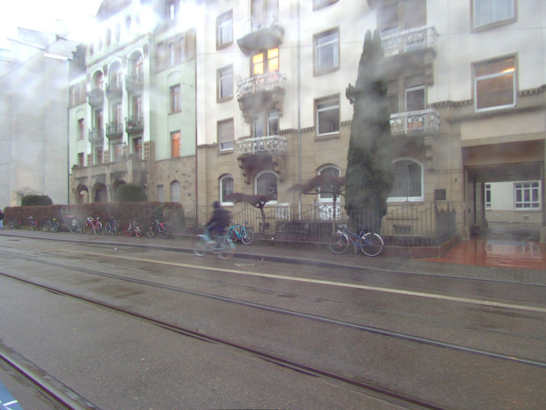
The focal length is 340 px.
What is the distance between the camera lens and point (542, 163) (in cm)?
1526

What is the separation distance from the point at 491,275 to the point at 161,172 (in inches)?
911

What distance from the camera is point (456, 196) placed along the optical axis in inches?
585

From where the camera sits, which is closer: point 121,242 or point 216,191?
point 121,242

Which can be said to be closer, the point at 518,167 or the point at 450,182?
the point at 450,182

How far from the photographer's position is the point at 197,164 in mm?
23781

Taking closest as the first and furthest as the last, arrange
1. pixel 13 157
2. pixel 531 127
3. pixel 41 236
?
pixel 531 127, pixel 41 236, pixel 13 157

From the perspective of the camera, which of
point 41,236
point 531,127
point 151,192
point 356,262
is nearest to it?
point 356,262

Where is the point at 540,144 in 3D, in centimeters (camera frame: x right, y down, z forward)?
(1045, -233, 1402)

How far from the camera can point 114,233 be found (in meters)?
19.2

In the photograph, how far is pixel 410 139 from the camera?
1544cm

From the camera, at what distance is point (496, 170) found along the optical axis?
17888 mm

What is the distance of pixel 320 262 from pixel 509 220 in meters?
32.1

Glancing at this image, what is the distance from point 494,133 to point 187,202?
18545 millimetres

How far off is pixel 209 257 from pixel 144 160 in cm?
1839

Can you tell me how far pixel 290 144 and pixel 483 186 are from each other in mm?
15304

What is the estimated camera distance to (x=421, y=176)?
52.9 feet

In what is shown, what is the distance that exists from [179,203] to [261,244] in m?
13.9

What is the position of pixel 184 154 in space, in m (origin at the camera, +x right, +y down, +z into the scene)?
(-6.51, -3.60, 24.74)

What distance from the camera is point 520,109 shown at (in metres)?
13.6

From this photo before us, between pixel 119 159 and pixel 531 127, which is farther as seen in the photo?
pixel 119 159

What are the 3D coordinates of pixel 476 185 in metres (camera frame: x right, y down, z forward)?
(11.95, -1.15, 20.79)

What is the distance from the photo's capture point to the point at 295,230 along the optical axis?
15.7m
